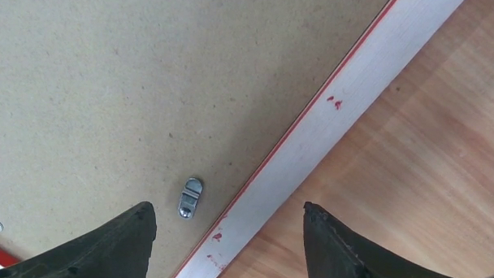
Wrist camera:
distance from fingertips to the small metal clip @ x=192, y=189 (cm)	2
